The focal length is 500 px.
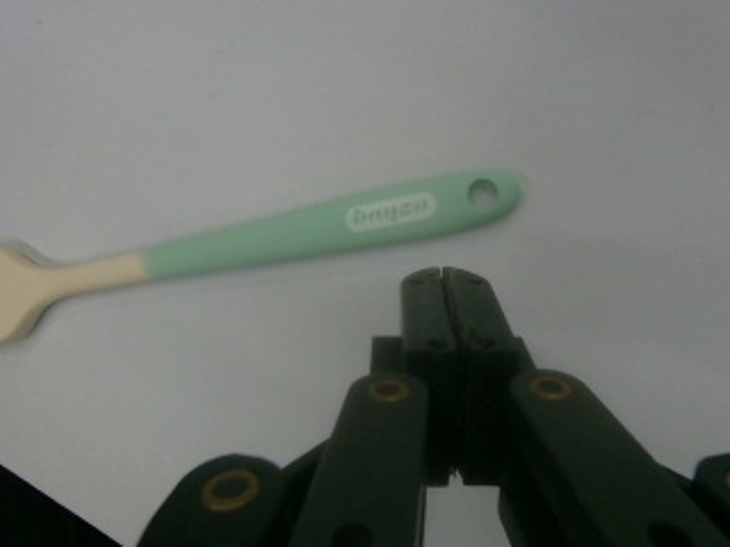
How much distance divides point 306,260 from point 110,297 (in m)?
0.069

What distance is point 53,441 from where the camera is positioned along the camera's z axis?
6.96 inches

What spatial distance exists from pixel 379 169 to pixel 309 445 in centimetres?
8.6

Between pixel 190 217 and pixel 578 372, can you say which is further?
pixel 190 217

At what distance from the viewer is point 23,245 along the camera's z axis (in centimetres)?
17.5

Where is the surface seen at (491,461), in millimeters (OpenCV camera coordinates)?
(20, 30, 77)

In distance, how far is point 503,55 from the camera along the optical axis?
13.3 cm

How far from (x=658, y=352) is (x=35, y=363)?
0.650 feet

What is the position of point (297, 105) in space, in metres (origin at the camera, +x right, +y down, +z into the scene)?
(-0.020, -0.050, 0.148)

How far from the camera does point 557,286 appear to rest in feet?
0.432

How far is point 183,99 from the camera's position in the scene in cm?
15.7

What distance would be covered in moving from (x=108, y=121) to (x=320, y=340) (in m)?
0.099

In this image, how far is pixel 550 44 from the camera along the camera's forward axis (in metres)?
0.129

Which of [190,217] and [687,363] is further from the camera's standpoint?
[190,217]

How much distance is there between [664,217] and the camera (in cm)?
12.4

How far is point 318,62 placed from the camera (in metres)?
0.146

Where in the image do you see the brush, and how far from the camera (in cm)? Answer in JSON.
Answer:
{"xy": [256, 242], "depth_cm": 15.0}
